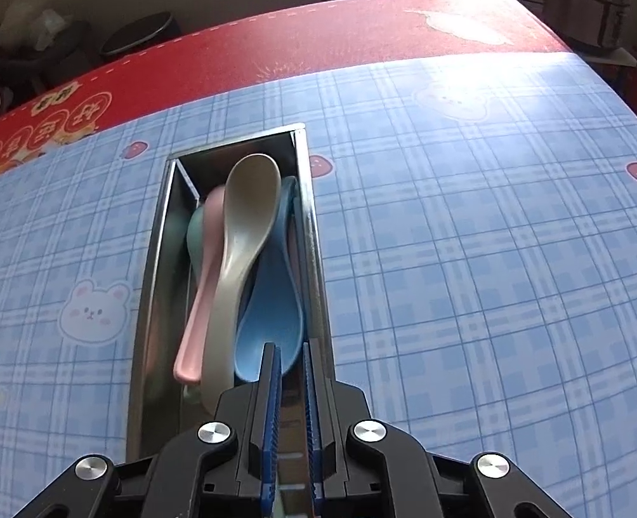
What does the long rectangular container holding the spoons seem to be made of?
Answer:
It seems to be made of shiny metal.
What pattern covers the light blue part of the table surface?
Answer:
A plaid check pattern
How far is the pink spoon at column 200, row 287 from me, looking through this camera (cm)? Reply in plain English.
Answer:
Close to 21.4 centimetres.
camera to the long metal utensil tray at column 150, row 325 distance pls
Give it in cm. Reply in plain English.
Answer:
About 18.2 centimetres from the camera.
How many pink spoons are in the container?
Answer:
There is one pink spoon.
